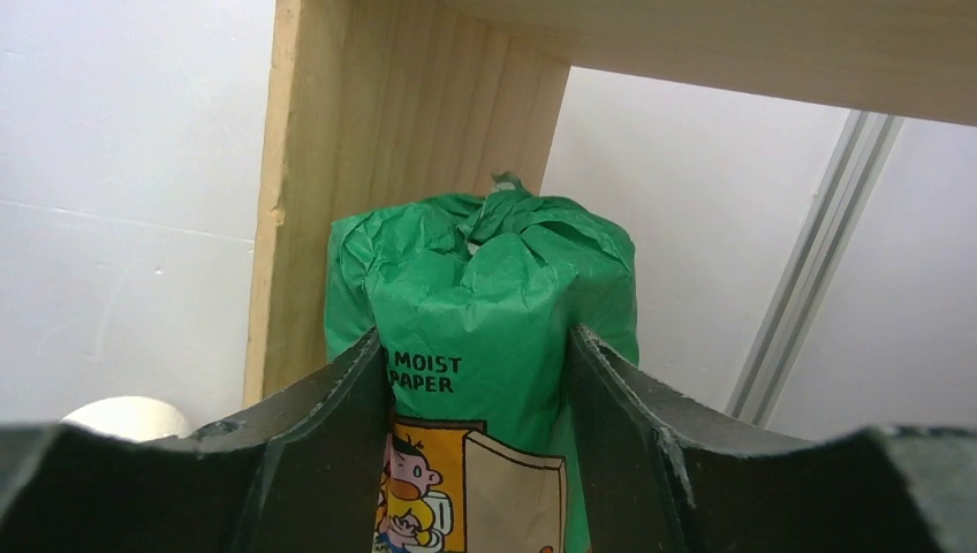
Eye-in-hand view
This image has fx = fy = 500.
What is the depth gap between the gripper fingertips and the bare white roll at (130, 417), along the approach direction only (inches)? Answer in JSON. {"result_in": 2.9}
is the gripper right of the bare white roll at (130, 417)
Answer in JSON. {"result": true}
